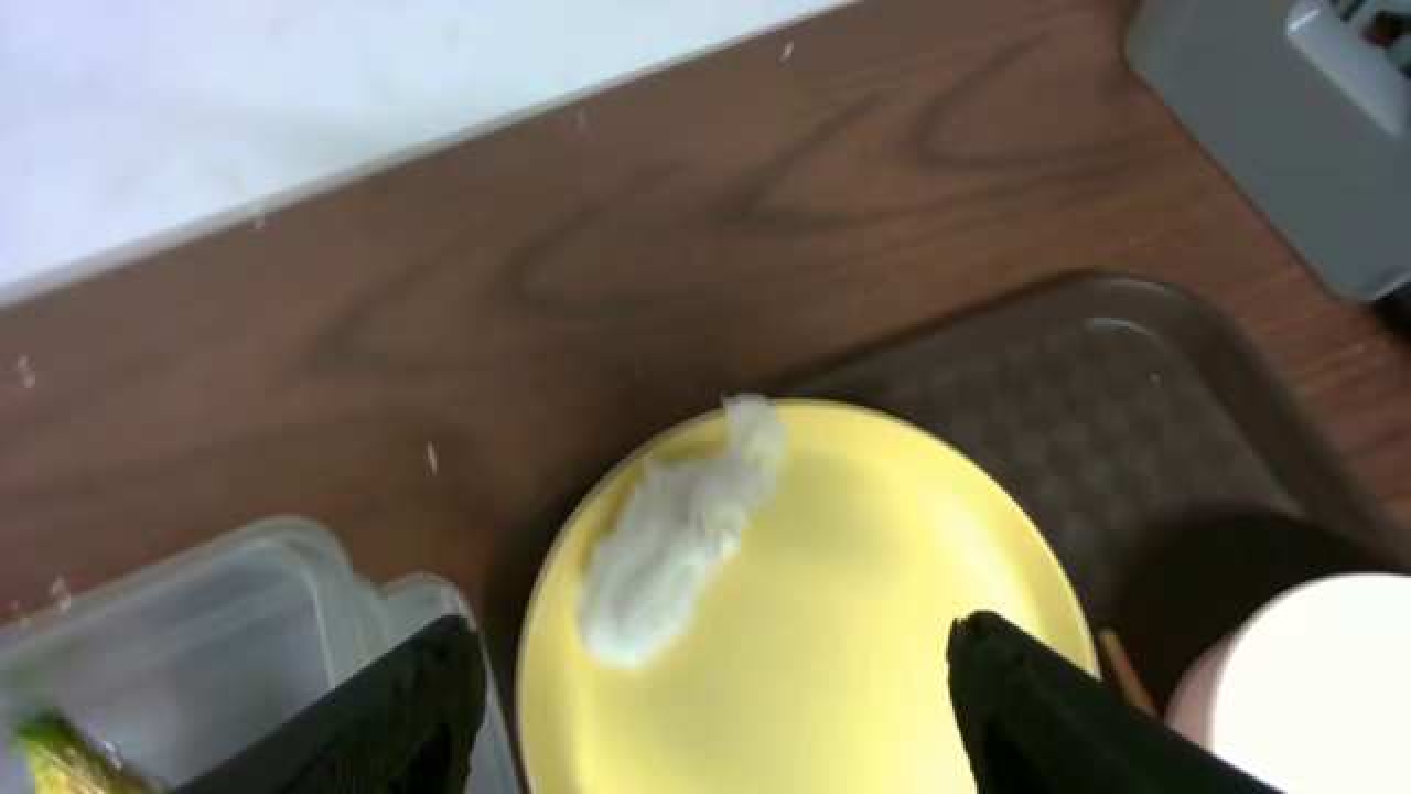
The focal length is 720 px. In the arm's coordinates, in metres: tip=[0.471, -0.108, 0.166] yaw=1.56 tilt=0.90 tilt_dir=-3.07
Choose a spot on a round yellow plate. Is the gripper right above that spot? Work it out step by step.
Round yellow plate: at (790, 704)
Where the gripper would land: (752, 700)
Offset right in the image ~ 0.012 m
Offset up in the image ~ -0.001 m
Image right, in the arm's axes = (cos(yaw), sin(yaw)) = (cos(1.56), sin(1.56)) = (0.011, 1.000)
Image up, in the arm's axes = (-sin(yaw), cos(yaw)) = (-1.000, 0.011)
Move = offset right * image right + offset up * image up = 0.012 * (0.011, 1.000) + (-0.001) * (-1.000, 0.011) = (0.001, 0.012) m
Target = tip + move = (0.471, -0.108) + (0.001, 0.012) = (0.472, -0.096) m
Length of the move = sqrt(0.001**2 + 0.012**2) = 0.012 m
Lined up (within 0.02 m)? 0.012 < 0.02, so yes
